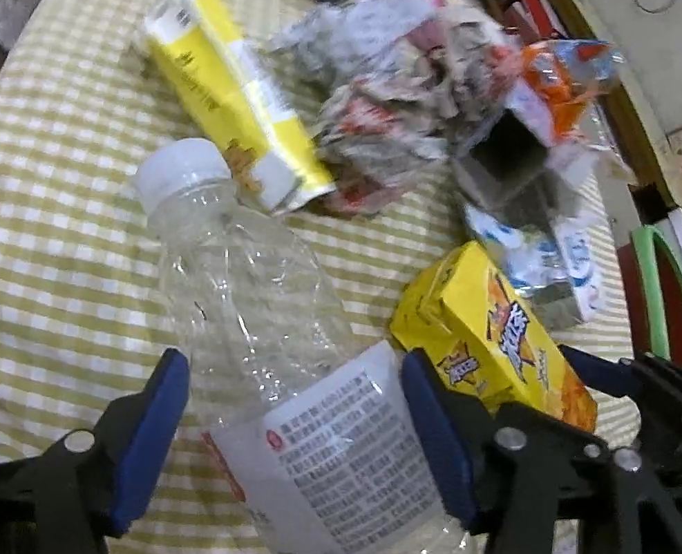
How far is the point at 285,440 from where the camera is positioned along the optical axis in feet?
0.330

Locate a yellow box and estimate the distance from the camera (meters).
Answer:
(238,92), 0.151 meters

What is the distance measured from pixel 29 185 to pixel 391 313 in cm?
17.2

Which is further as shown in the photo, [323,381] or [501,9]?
[501,9]

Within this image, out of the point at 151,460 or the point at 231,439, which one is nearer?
the point at 151,460

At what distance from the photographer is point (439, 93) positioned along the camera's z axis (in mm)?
234

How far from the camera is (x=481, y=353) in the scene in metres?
0.169

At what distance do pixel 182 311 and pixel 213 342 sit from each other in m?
0.016

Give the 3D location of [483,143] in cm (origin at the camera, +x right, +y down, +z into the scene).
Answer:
(7.4, -6.7, 20.3)

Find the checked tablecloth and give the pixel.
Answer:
[44,244]

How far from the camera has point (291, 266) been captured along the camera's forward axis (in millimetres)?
126

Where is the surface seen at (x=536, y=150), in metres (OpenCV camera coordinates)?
(0.100, -0.062, 0.191)

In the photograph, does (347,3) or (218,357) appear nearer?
(218,357)

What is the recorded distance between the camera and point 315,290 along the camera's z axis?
126 millimetres

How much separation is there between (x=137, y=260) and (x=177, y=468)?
0.261 ft

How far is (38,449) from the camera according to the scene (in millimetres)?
108

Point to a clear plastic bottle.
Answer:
(272, 340)

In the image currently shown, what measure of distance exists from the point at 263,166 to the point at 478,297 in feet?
0.345

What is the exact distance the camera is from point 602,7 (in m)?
1.349

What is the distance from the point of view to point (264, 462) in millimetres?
101

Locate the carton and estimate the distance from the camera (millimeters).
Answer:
[493, 340], 171 millimeters
